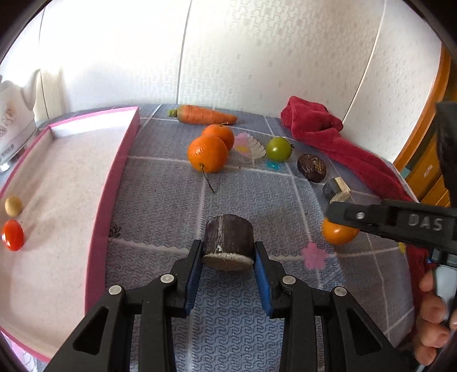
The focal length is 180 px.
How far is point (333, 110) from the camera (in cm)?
32.2
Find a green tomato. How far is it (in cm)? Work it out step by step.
Location: (278, 148)
Endpoints: (266, 144), (291, 154)
Apparent size = sqrt((291 - 266)^2 + (154 - 144)^2) = 27 px
Actual size ≈ 3.4 cm
Distance from the camera = focal length * actual size / apparent size = 180 * 3.4 / 27 = 22.7 cm
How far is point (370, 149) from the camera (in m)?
0.404
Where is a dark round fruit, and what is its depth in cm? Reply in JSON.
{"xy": [311, 167], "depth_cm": 20.1}
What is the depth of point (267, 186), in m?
0.188
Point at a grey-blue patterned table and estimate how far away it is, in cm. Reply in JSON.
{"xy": [176, 200], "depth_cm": 15.5}
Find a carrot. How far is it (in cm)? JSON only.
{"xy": [204, 115], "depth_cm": 23.8}
